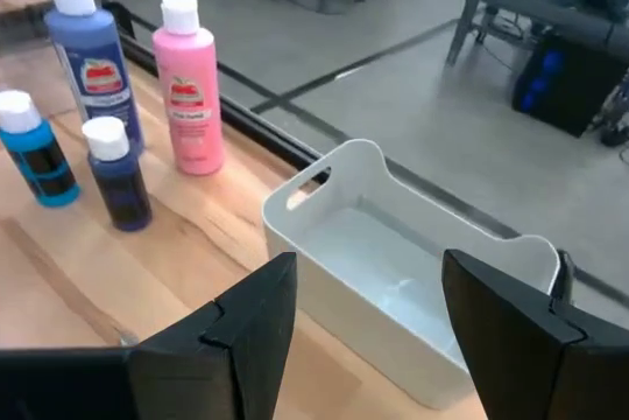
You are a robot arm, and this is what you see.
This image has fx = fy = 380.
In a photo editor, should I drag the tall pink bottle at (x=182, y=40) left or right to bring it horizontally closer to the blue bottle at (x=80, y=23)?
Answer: left
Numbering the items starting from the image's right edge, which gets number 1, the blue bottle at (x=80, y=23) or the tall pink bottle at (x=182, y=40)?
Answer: the tall pink bottle
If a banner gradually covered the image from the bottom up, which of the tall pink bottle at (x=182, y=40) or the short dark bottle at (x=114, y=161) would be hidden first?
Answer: the short dark bottle
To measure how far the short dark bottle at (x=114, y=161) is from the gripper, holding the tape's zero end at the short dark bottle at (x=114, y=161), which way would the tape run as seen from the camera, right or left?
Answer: right
